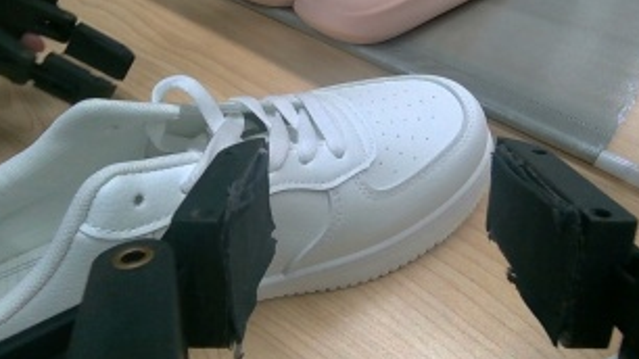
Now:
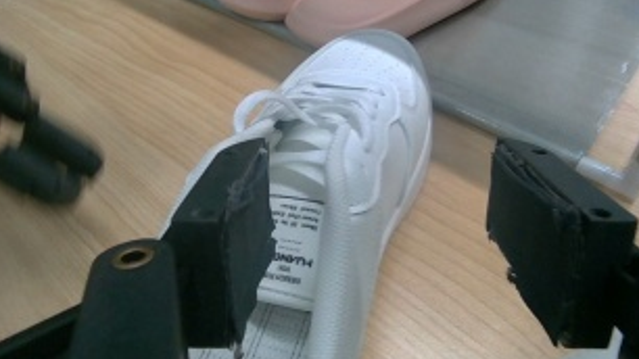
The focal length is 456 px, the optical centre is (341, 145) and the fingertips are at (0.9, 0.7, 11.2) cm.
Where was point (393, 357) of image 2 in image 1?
[405, 357]
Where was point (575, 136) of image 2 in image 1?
[594, 129]
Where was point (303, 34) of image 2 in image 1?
[312, 21]
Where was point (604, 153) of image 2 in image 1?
[624, 147]
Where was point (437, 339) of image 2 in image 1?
[451, 338]
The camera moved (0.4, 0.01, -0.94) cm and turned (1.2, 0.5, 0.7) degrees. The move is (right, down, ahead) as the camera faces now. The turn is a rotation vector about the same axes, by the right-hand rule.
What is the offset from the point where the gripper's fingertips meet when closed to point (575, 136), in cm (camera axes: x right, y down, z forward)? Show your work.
Match in image 1: (594, 129)
Lens distortion: small
Corrected for the turn = (594, 129) rotated by (-1.2, -0.5, -0.7) degrees = (589, 136)
Parallax in x = 589 − 575 = 14 px
Pixels from centre = 589 − 341 = 248 px
Depth = (focal length × move right − pixels from centre × move ahead) ÷ parallax = (456 × 0.4 − 248 × (-0.94)) ÷ 14 = (182.4 − (-233.12)) ÷ 14 = 415.52 ÷ 14 = 29.7 cm
Right of the camera = (x − centre x) × depth ÷ focal length = (575 − 341) × 29.7 ÷ 456 = 15.2 cm
Down from the camera = (y − centre y) × depth ÷ focal length = (136 − 145) × 29.7 ÷ 456 = -0.6 cm
From the fingertips = (right, down, depth) − fingertips = (15.2, -0.6, 29.7) − (0.9, 0.7, 11.2) = (14.3, -1.3, 18.5) cm
Between the fingers? no
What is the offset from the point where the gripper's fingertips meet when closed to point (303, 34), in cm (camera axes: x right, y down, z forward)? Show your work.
Match in image 1: (312, 21)
Lens distortion: small
Corrected for the turn = (312, 21) rotated by (-1.2, -0.5, -0.7) degrees = (307, 32)
Parallax in x = 307 − 303 = 4 px, too small to triangulate
Depth by eye ≈ 35.3 cm
Right of the camera = (x − centre x) × depth ÷ focal length = (303 − 341) × 35.3 ÷ 456 = -2.9 cm
Down from the camera = (y − centre y) × depth ÷ focal length = (34 − 145) × 35.3 ÷ 456 = -8.6 cm
From the fingertips = (right, down, depth) − fingertips = (-2.9, -8.6, 35.3) − (0.9, 0.7, 11.2) = (-3.8, -9.3, 24.1) cm
Between the fingers? no
